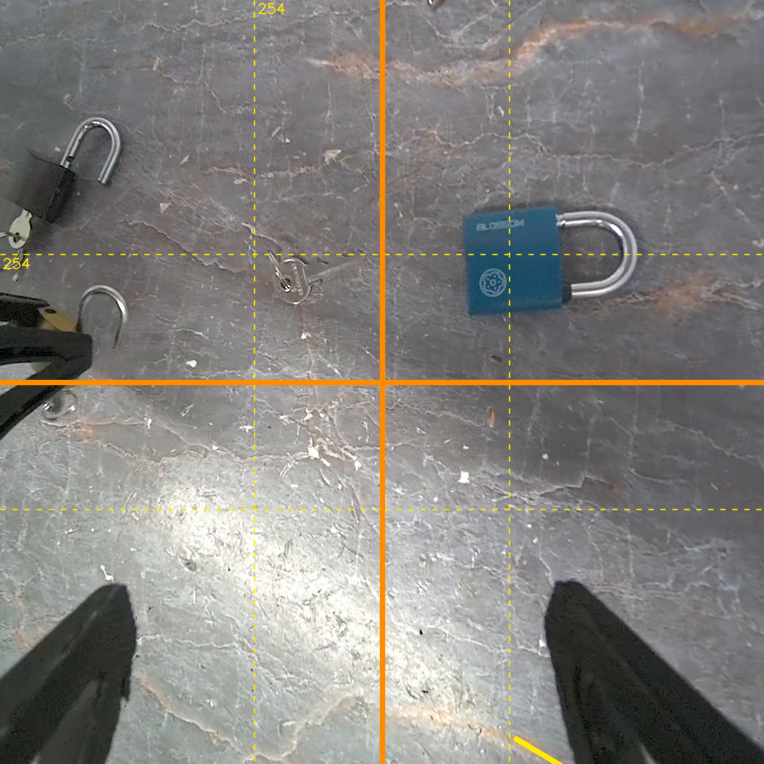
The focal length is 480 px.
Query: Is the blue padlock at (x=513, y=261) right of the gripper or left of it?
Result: Right
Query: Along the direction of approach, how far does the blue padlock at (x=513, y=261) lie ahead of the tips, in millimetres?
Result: 115mm
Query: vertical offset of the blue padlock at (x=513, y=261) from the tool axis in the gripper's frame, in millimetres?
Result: 32mm up
